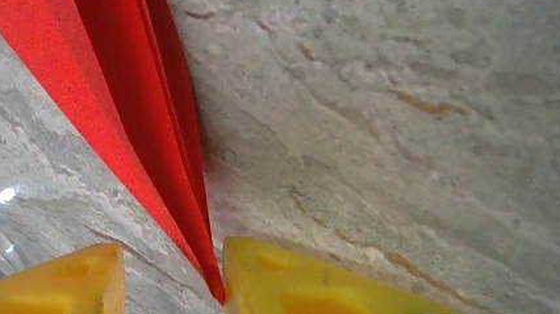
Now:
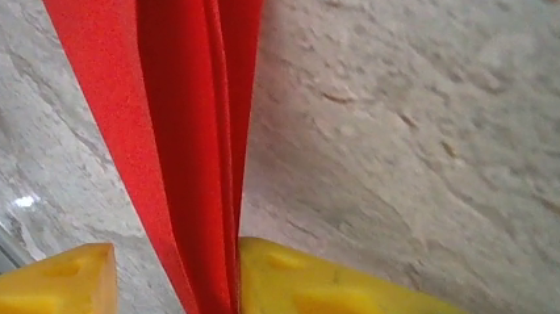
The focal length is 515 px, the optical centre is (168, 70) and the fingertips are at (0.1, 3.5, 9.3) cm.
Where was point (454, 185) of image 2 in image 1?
[317, 92]
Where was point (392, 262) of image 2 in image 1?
[276, 186]
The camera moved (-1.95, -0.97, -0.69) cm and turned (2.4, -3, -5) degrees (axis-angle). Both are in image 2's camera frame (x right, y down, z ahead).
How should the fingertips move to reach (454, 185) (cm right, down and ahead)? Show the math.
Match in image 1: (317, 92)
Lens distortion: small
Corrected for the turn = (317, 92) rotated by (-2.4, 3, 5) degrees = (344, 129)
Shift in x = 344 - 454 = -110 px
Pixels from centre = 344 - 168 = 176 px
Depth = (focal length * move right - pixels from centre * move ahead) / shift = (515 * (-1.95) - 176 * (-0.69)) / (-110) = (-1004.25 - (-121.44)) / (-110) = -882.81 / (-110) = 8.0 cm
Right of the camera = (x - centre x) * depth / focal length = (454 - 168) * 8.0 / 515 = 4.4 cm
Down from the camera = (y - centre y) * depth / focal length = (185 - 70) * 8.0 / 515 = 1.8 cm
From the fingertips = (right, down, depth) - fingertips = (4.4, 1.8, 8.0) - (0.1, 3.5, 9.3) = (4.3, -1.7, -1.3) cm
Between the fingers? no
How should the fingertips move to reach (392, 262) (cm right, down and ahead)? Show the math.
Match in image 1: (276, 186)
Lens distortion: small
Corrected for the turn = (276, 186) rotated by (-2.4, 3, 5) degrees = (294, 221)
Shift in x = 294 - 392 = -98 px
Pixels from centre = 294 - 168 = 126 px
Depth = (focal length * move right - pixels from centre * move ahead) / shift = (515 * (-1.95) - 126 * (-0.69)) / (-98) = (-1004.25 - (-86.94)) / (-98) = -917.31 / (-98) = 9.4 cm
Right of the camera = (x - centre x) * depth / focal length = (392 - 168) * 9.4 / 515 = 4.1 cm
Down from the camera = (y - centre y) * depth / focal length = (262 - 70) * 9.4 / 515 = 3.5 cm
From the fingertips = (right, down, depth) - fingertips = (4.1, 3.5, 9.4) - (0.1, 3.5, 9.3) = (4.0, 0.0, 0.1) cm
Between the fingers? maybe
